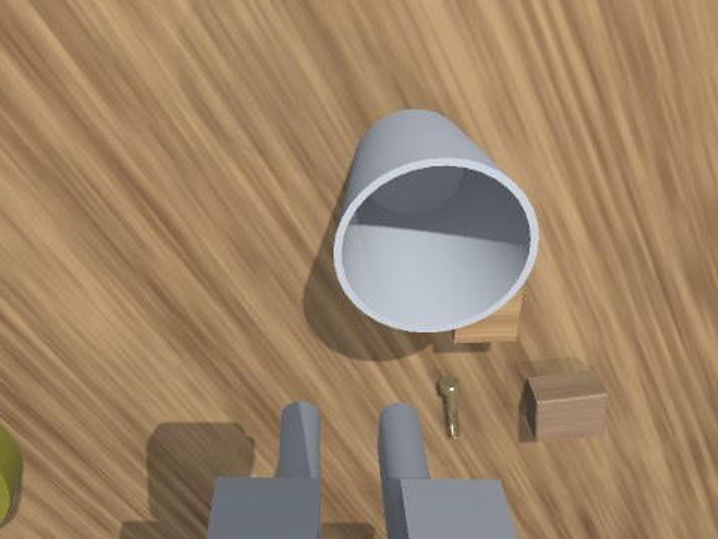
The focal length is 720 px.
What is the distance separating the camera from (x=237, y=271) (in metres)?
0.363

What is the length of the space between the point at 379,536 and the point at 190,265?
0.240 m

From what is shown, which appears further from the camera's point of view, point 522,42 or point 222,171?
point 222,171

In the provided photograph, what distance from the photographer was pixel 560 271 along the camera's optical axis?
37.5 cm

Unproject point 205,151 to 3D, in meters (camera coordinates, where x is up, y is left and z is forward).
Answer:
(0.054, 0.070, 0.327)

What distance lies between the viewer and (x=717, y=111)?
0.332 m

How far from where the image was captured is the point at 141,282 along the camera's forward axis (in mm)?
363

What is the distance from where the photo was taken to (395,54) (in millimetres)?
308

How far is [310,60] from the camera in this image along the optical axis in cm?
30.7

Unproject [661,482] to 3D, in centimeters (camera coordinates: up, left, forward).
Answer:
(-13.4, -19.1, 46.8)

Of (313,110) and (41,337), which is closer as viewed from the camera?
(313,110)

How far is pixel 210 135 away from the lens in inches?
12.70

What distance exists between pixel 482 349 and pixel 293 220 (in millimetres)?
130

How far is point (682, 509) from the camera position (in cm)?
48.4

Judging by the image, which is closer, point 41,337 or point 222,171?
point 222,171

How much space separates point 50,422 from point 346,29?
0.281 metres

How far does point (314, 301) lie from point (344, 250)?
10.1cm
